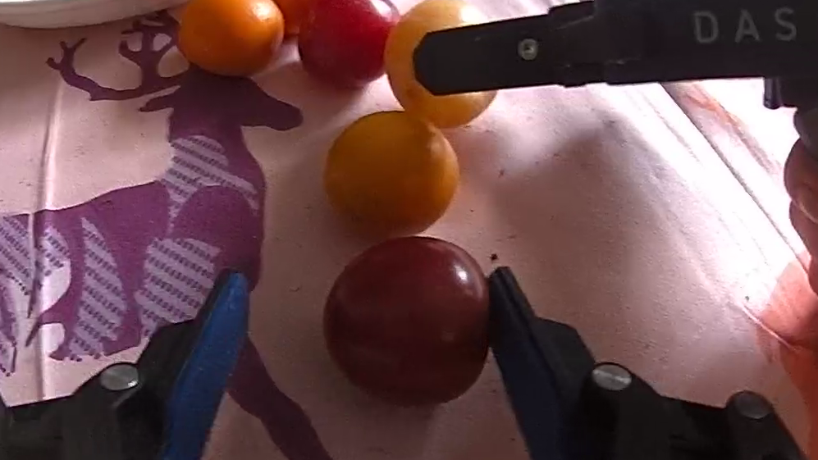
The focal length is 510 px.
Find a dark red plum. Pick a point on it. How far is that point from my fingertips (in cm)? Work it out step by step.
Where the fingertips would meet: at (362, 287), depth ≈ 13.1 cm
Dark red plum: at (409, 321), depth ≈ 10.2 cm
Forward = object depth − fingertip depth = 10.2 − 13.1 = -2.9 cm
Right of the fingertips ≈ 1.0 cm
Down from the fingertips ≈ 0.0 cm
Straight-line distance = √(forward² + right² + down²) = √((-2.9)² + 1.0² + 0.0²) = 3.1 cm
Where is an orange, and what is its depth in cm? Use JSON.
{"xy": [392, 174], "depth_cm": 13.3}
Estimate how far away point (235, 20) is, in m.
0.174
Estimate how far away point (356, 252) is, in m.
0.146
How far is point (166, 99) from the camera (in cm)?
18.5
